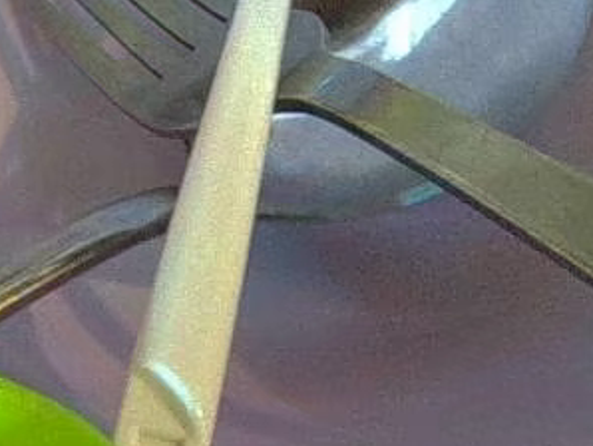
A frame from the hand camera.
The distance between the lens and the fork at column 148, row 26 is 11 cm.
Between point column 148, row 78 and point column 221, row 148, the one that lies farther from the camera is point column 148, row 78.
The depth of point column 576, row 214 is 7 cm.
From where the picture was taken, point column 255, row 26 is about 9 cm away.
